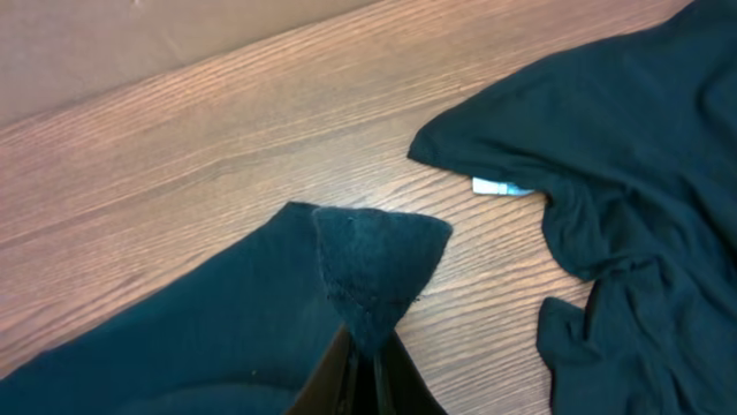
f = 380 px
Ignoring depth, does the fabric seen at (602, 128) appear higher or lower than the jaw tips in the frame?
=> higher
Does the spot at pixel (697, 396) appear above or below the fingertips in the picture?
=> below
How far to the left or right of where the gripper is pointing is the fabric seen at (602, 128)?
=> right 247 millimeters
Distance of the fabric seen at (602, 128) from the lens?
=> 389 millimeters
